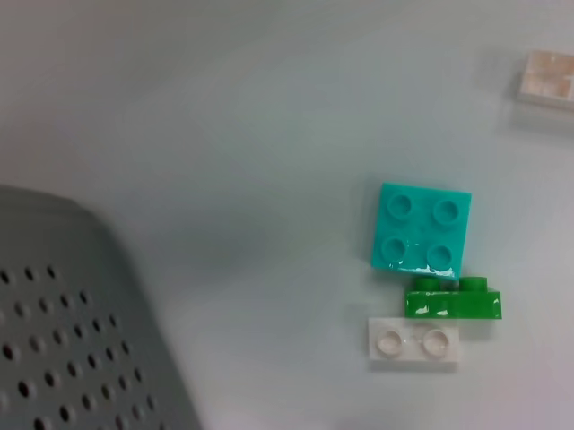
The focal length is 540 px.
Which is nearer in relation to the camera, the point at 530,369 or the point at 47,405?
the point at 47,405

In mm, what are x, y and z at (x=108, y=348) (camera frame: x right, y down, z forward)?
(-56, 42, 176)

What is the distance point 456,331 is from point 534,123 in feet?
0.256

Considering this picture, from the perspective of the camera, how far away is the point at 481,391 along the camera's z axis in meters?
0.195

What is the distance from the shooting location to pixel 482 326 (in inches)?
7.69

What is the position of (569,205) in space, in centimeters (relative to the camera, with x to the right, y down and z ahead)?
(9.9, -0.5, 19.0)

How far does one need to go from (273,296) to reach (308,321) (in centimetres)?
1.7

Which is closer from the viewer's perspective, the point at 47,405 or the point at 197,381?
the point at 47,405

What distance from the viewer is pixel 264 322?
0.212 m

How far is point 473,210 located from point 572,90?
0.164 feet

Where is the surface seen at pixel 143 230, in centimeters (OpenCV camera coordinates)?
(-5.6, 0.5, 22.2)

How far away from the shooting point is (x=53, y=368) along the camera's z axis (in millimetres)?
149

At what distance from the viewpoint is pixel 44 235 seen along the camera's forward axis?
176mm

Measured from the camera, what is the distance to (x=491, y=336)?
0.195m

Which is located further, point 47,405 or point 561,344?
point 561,344

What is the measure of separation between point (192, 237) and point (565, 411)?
0.488 feet

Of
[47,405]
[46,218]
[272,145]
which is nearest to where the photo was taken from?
[47,405]

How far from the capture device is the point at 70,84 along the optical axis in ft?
0.754

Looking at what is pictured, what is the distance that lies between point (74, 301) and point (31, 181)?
0.275 ft

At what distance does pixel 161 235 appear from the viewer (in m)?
0.221

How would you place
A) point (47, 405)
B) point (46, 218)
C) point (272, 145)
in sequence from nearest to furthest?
point (47, 405)
point (46, 218)
point (272, 145)

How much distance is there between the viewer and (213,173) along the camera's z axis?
0.217 metres

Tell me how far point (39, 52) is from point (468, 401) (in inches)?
8.65
